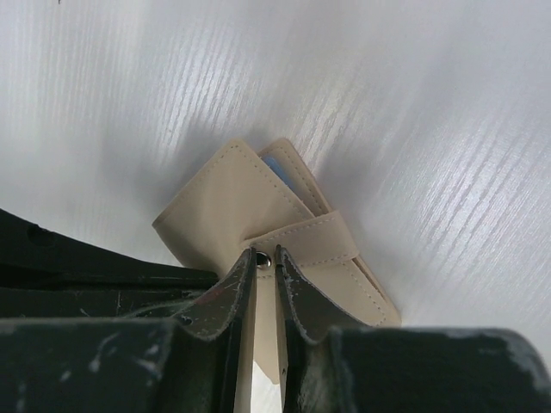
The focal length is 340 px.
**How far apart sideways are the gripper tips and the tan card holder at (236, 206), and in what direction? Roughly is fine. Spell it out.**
left: fourteen millimetres

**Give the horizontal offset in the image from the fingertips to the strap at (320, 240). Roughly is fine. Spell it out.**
right: twenty-three millimetres

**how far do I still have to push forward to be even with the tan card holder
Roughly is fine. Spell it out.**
nineteen millimetres

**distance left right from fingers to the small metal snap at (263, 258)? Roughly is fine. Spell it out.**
left: two millimetres

